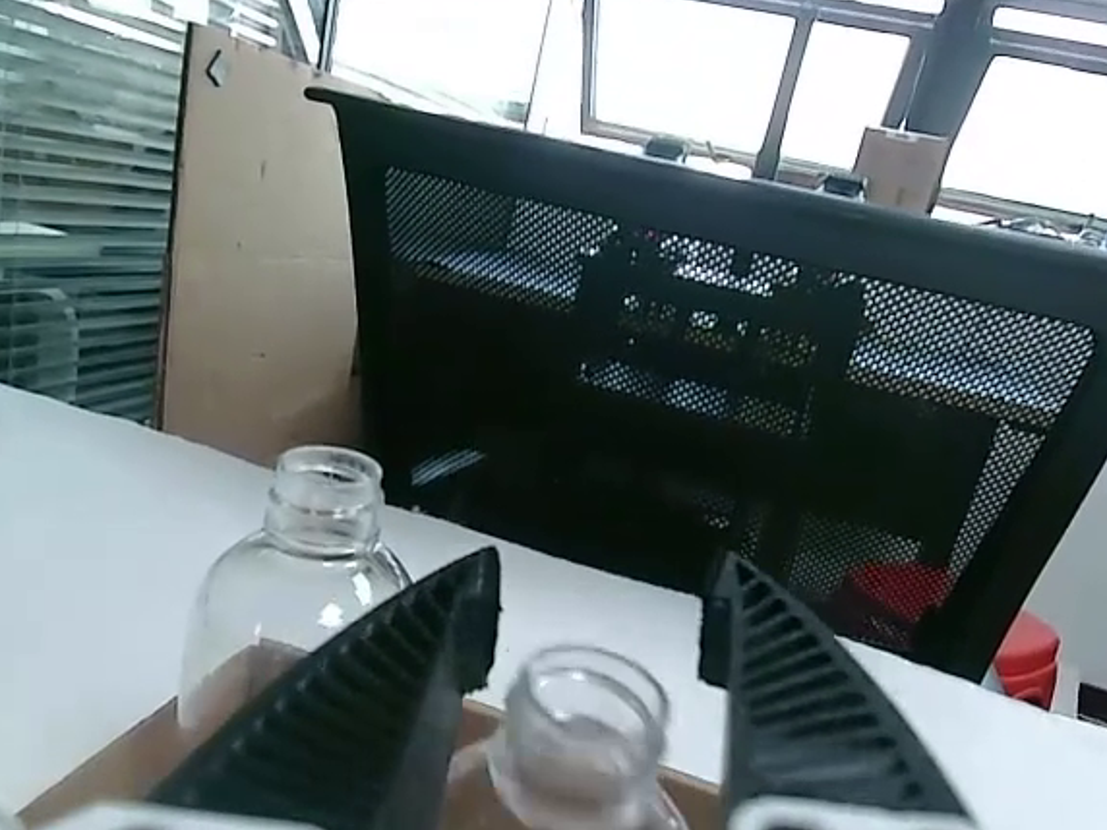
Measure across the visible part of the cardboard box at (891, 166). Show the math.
Physical span ≈ 17.8 cm
Endpoints: (858, 159), (941, 177)
Apparent span = sqrt((941 - 858)^2 + (177 - 159)^2) = 85 px
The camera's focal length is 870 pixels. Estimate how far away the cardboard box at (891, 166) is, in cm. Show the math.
Depth = focal length * physical span / apparent span = 870 * 17.8 / 85 = 182.2 cm
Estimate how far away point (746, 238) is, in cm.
56.6
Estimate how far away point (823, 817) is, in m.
0.075
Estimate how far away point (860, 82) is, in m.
2.024
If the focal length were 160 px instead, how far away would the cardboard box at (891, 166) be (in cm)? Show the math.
Depth = focal length * physical span / apparent span = 160 * 17.8 / 85 = 33.5 cm
